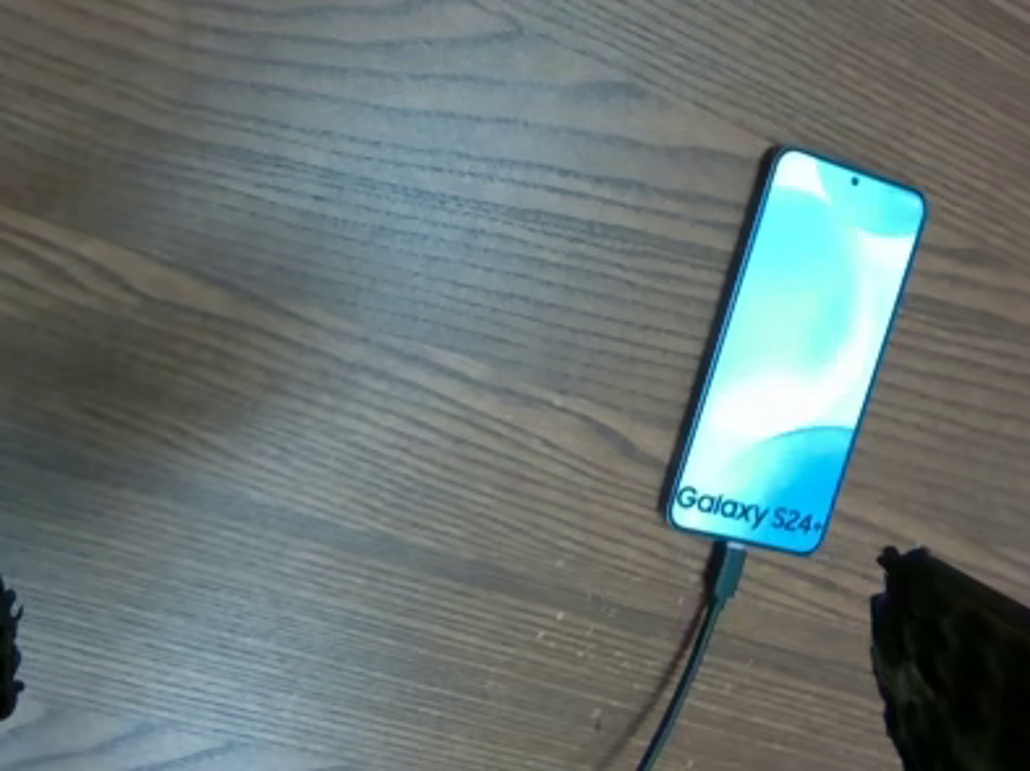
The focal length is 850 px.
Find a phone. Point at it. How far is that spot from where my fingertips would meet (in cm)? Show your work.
Where the fingertips would meet: at (411, 603), depth ≈ 9.5 cm
Phone: at (832, 233), depth ≈ 33.6 cm
Forward = object depth − fingertip depth = 33.6 − 9.5 = 24.1 cm
Right of the fingertips ≈ 16.5 cm
Down from the fingertips ≈ -6.1 cm
Total distance = √(forward² + right² + down²) = √(24.1² + 16.5² + (-6.1)²) = 29.8 cm
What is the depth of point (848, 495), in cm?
36.5
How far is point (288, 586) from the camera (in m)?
0.312
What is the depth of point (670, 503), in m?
0.337
